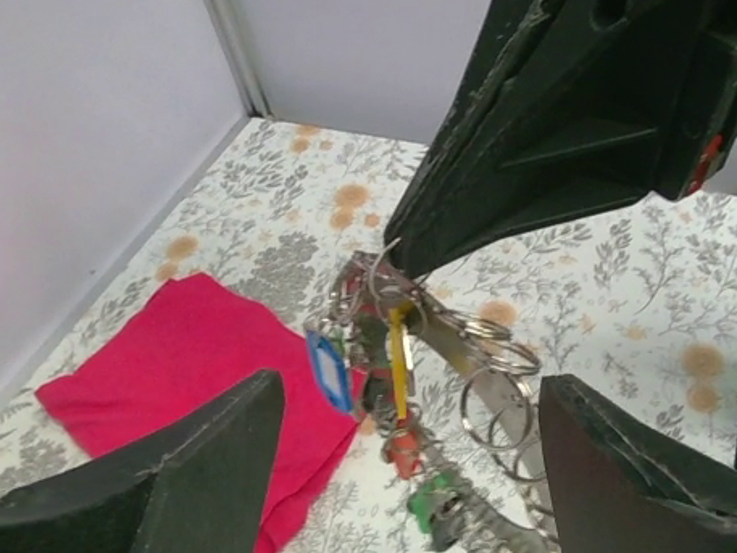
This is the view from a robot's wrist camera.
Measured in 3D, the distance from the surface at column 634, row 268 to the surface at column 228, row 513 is 62.6 cm.
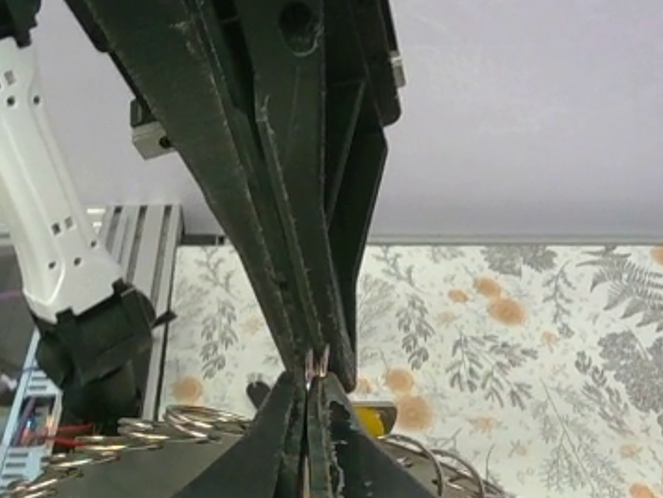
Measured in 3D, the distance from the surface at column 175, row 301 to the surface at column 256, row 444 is 68.7 cm.
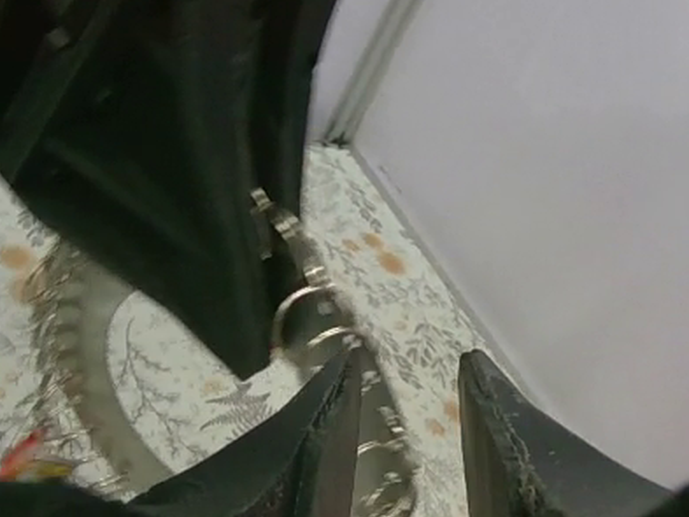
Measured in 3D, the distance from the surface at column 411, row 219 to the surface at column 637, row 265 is 33.9 cm.
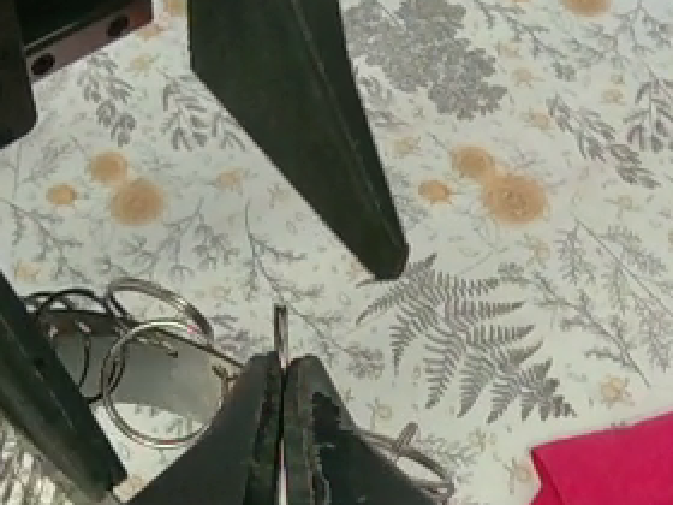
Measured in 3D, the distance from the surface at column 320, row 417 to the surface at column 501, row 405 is 48.5 cm.
